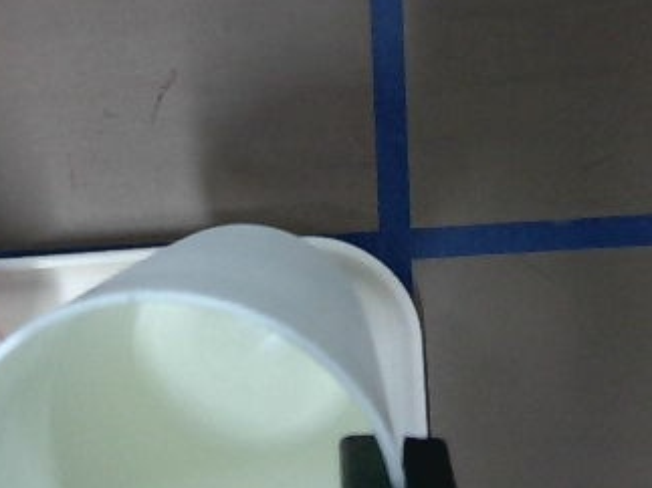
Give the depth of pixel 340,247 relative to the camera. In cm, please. 28.9
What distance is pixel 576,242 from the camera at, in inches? 11.5
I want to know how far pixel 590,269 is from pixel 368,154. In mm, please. 78
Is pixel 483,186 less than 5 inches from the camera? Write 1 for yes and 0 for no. 0
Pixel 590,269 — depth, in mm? 294
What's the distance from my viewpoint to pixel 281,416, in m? 0.224
